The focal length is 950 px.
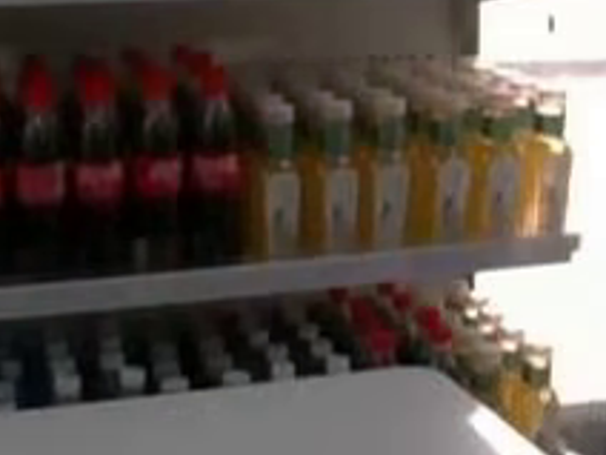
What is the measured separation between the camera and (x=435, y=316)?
132.1 cm

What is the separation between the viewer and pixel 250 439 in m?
0.57

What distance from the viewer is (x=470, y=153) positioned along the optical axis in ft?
4.08

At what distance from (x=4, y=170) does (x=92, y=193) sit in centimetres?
10.7

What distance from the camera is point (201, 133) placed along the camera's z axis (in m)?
1.14

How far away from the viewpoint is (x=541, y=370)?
132.1cm

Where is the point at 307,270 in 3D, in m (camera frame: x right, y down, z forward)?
(0.002, 0.055, 1.180)

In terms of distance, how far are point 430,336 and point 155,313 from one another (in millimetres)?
401

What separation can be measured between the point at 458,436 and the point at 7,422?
285 mm

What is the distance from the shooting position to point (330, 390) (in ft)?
2.13

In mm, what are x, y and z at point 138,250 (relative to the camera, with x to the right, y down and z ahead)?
(-203, 29, 1149)

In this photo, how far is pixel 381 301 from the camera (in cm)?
139.4

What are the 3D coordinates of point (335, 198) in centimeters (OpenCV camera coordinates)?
(3.6, -3.3, 119.6)

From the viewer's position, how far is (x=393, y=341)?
1.26 meters

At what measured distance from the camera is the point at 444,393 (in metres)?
0.65
